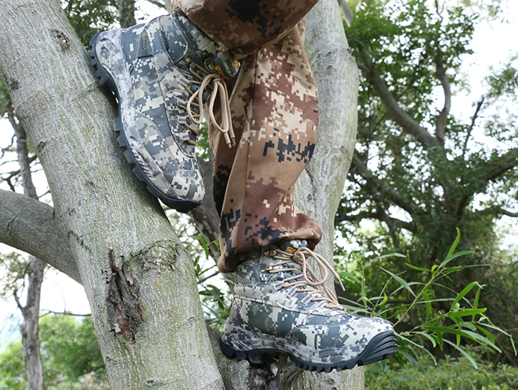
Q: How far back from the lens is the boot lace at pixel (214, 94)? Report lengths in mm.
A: 1385 millimetres from the camera.
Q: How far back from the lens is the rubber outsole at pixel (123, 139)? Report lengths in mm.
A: 1324 millimetres from the camera.
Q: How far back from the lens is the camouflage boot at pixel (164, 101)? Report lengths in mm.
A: 1359 millimetres from the camera.
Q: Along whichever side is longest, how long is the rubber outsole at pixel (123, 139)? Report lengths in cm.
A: It measures roughly 29.7 centimetres.
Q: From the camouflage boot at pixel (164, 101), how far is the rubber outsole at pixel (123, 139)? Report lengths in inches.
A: I get 3.7 inches.
